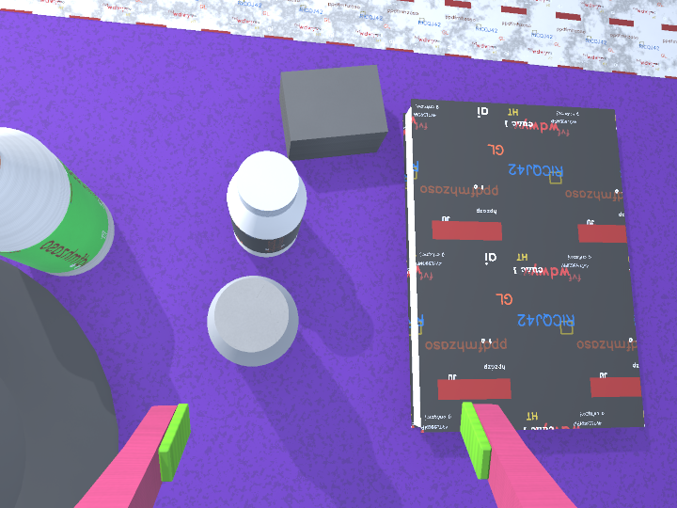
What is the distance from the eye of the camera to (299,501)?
347 mm

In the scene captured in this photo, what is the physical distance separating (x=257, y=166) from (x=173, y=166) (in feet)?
0.380

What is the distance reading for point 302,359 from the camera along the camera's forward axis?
0.361 m

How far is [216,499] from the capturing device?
34.1cm

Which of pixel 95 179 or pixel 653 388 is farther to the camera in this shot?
pixel 653 388

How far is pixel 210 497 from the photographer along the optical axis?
1.118 feet

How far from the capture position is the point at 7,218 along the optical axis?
24.6 cm

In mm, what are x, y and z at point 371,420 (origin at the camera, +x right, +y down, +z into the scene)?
(21, 105, 360)

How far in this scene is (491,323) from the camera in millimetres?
357

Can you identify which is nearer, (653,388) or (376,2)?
(653,388)

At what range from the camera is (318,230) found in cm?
37.7

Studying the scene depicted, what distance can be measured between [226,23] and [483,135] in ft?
3.856

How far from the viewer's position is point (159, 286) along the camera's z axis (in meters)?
0.358

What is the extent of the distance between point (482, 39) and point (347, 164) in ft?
4.074

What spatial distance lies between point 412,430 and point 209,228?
0.597 feet

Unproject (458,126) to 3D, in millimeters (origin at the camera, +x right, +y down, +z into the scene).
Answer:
(79, -84, 377)

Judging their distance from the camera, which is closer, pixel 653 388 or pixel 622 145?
pixel 653 388
